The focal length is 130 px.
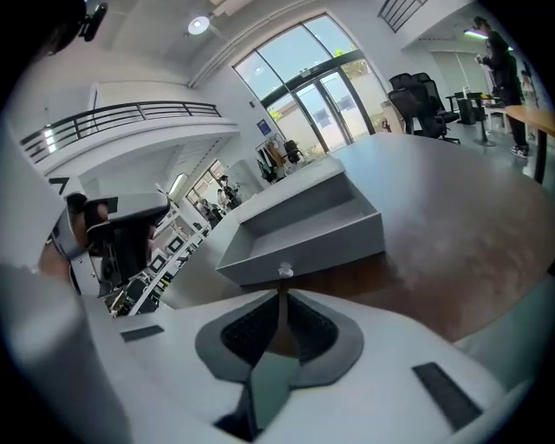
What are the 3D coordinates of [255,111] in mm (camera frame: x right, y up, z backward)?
(-790, 3435, -3273)

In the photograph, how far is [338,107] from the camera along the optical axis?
118.43 inches

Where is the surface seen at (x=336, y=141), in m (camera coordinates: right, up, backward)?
(1.808, 2.622, -3.646)

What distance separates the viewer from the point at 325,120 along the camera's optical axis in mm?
3340

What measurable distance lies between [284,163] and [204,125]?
2354mm

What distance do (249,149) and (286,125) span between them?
1.472m

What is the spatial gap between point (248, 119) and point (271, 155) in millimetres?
1515

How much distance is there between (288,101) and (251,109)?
1.187 meters

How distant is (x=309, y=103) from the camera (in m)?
3.121

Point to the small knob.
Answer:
[284, 270]

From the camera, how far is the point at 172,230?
1.641 m

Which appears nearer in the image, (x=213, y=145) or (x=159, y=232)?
(x=159, y=232)

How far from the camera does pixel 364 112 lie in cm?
281.9

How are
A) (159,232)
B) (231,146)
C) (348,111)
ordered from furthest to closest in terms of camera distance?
(231,146) > (348,111) > (159,232)

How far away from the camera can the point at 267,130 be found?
357.2 cm

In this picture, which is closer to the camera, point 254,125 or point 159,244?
point 159,244

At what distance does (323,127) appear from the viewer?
348.1 cm

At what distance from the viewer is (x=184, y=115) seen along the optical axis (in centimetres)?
228.7
